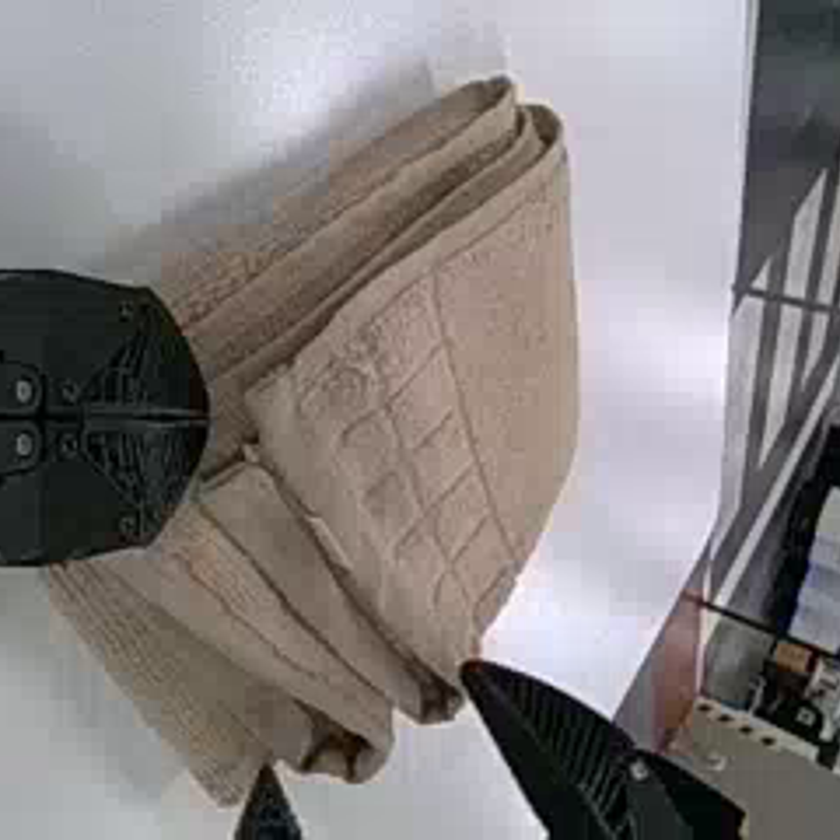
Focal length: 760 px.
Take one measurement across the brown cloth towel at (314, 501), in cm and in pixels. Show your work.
Actual size ≈ 24.4 cm
Edges: (203, 787), (477, 86)
Size in the image = √((477 - 203)² + (787 - 86)²) = 753 px
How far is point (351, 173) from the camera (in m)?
0.22
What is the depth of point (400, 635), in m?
0.26
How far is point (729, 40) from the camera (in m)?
0.45
